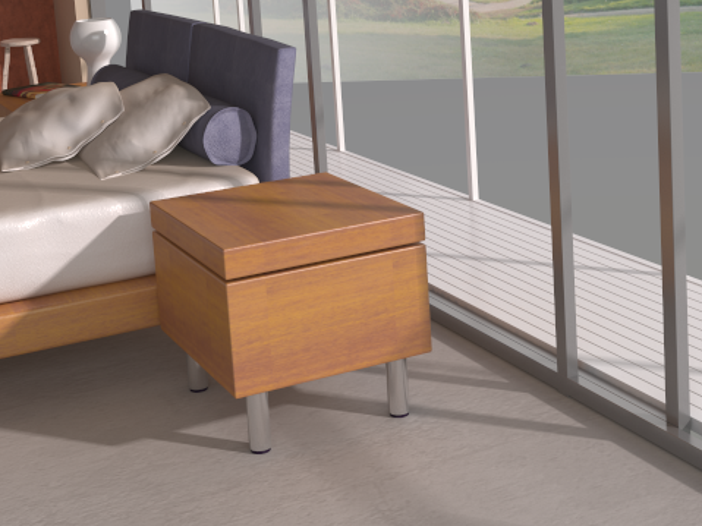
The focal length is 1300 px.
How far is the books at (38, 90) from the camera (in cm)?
600.1
